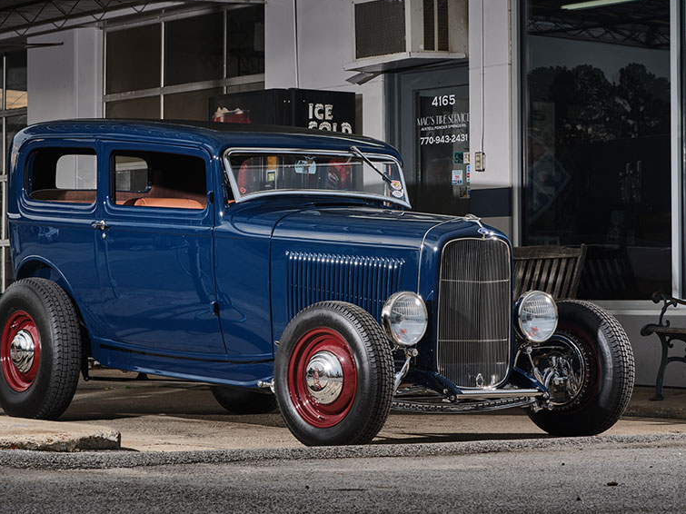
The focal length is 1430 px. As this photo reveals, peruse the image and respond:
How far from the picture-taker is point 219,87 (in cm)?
1614

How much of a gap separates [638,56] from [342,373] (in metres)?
5.96

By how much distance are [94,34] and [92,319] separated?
28.8 ft

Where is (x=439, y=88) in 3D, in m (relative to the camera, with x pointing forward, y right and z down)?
(14.20, 0.96, -1.68)

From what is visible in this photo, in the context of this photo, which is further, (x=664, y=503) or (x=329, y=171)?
(x=329, y=171)

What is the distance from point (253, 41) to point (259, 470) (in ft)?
31.9

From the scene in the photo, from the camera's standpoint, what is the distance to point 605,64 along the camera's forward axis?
12.8 metres

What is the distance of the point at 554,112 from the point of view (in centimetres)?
1321

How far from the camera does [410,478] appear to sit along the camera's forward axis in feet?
21.1

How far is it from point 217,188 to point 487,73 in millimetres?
5225

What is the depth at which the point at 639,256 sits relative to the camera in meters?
12.5

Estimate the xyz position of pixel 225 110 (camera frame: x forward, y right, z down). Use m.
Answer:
(15.00, -1.24, -1.55)

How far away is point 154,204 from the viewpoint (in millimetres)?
9454

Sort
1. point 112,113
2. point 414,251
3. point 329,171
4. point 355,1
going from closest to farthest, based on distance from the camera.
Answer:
point 414,251, point 329,171, point 355,1, point 112,113

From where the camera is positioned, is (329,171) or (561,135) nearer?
(329,171)

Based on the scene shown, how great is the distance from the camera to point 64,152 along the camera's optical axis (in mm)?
10075

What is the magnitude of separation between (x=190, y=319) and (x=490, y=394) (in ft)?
6.70

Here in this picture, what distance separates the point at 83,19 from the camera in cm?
1756

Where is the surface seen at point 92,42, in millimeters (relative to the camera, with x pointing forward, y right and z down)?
(17474, -3086, -2645)

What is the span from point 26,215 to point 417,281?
10.5 feet

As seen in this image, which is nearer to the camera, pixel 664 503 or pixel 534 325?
pixel 664 503

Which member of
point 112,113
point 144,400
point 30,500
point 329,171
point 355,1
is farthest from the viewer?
point 112,113

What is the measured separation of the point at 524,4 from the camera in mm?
13381
